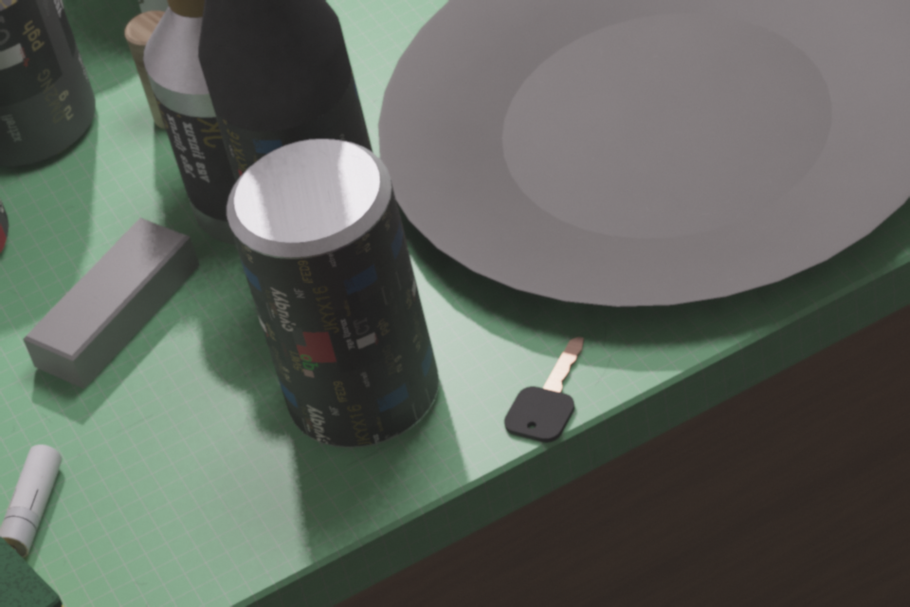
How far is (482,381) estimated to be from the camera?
42.04 inches

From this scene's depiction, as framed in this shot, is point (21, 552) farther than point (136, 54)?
No

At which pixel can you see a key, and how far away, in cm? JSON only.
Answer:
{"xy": [545, 402], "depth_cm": 105.0}

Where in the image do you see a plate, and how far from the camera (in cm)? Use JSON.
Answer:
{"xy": [649, 139], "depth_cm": 114.9}

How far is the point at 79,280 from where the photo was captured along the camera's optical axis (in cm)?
115.2

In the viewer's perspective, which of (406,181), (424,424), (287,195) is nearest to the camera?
(287,195)

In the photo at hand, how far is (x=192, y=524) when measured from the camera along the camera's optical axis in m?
1.04

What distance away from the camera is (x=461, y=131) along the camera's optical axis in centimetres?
116.5

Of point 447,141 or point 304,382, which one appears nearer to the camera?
point 304,382

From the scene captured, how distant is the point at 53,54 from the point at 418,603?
1.09 metres

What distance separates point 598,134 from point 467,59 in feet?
0.27

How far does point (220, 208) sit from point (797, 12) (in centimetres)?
28.8

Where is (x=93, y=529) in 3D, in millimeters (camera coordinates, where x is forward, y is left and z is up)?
(1046, 150, -94)

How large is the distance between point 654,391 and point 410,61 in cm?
23.1

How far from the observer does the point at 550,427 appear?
1040 millimetres

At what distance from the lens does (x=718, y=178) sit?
44.25 inches

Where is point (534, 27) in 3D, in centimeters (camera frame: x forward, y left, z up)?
(120.9, -3.8, 13.3)

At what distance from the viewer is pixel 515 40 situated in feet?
3.95

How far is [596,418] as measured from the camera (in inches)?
41.10
